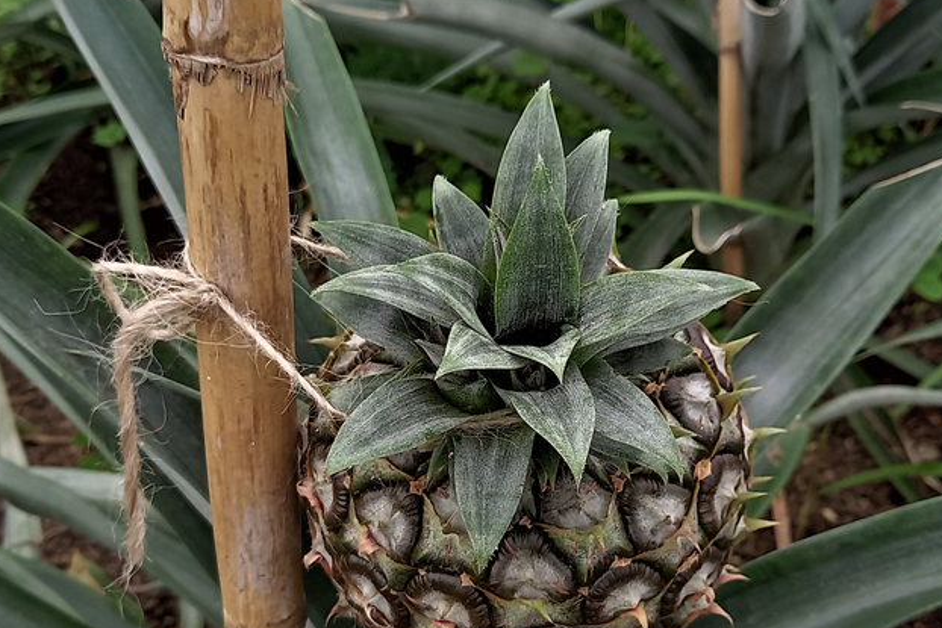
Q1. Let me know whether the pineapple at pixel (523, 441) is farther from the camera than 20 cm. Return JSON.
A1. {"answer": true}

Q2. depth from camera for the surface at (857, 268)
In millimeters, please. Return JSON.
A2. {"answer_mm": 380}

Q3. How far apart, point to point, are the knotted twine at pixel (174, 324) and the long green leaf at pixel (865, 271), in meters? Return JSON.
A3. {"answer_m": 0.230}

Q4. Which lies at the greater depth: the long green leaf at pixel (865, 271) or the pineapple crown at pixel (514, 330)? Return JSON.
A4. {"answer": "long green leaf"}

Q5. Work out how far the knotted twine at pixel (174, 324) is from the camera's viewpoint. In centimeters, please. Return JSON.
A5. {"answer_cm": 25.9}

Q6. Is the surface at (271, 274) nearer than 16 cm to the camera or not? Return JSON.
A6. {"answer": false}

